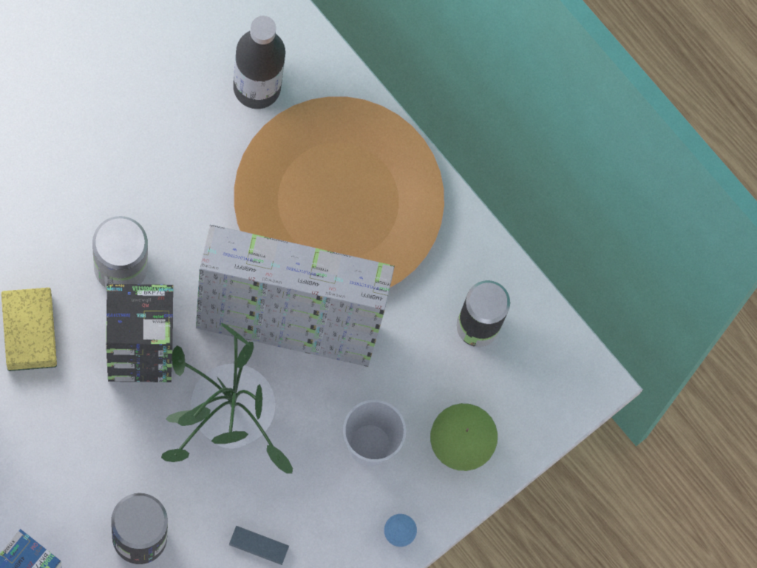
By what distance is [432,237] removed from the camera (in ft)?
13.565

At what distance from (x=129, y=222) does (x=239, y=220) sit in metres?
0.170

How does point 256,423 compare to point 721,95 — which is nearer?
point 256,423

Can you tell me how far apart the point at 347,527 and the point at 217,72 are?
59.5 centimetres

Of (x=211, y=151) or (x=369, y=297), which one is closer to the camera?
(x=369, y=297)

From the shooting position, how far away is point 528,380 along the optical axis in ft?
13.514

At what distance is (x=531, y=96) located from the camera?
13.393 feet

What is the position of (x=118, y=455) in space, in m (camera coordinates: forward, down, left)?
(4.063, 0.207, 0.314)

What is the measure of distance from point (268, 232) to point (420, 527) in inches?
16.06

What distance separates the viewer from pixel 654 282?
164.03 inches

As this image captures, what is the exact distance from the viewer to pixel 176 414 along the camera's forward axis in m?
3.851

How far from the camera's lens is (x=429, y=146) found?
13.723 ft

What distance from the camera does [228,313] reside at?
3995 millimetres

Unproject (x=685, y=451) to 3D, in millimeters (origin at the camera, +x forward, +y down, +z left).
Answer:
(4775, 238, -436)

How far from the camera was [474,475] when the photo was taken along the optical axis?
160.87 inches

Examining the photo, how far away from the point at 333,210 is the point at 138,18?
1.132 feet
